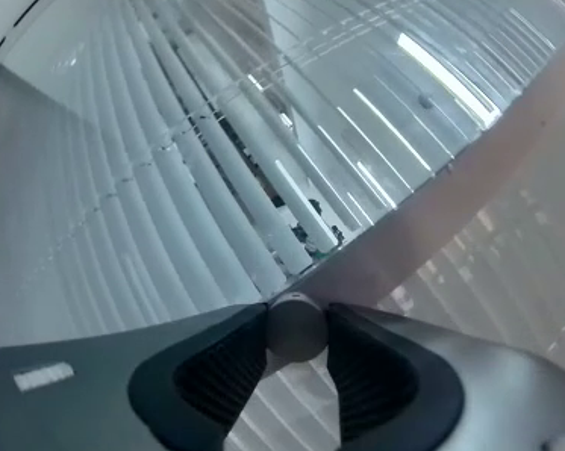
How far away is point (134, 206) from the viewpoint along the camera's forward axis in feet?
0.553

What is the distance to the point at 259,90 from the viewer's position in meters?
0.161

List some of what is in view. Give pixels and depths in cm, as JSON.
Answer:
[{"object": "knob", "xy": [294, 326], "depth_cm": 11.2}]

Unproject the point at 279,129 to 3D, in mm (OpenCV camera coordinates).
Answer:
(-3, -67, 152)

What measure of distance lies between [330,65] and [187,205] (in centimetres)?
15.4

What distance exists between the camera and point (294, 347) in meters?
0.113

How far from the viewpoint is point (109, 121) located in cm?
18.7

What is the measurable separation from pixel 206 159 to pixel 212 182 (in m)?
0.020

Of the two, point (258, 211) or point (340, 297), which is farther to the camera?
point (258, 211)

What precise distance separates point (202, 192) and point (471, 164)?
17.3 centimetres

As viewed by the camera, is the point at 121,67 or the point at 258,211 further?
the point at 121,67

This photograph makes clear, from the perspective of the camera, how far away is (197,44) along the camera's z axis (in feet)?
0.599

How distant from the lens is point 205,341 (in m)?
0.074

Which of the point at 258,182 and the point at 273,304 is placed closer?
the point at 273,304

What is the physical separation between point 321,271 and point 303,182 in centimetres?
6.1

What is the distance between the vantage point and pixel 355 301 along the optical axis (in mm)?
108

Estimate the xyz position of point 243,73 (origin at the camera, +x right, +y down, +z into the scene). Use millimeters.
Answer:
(-35, -127, 167)

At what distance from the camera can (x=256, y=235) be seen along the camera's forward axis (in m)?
0.146
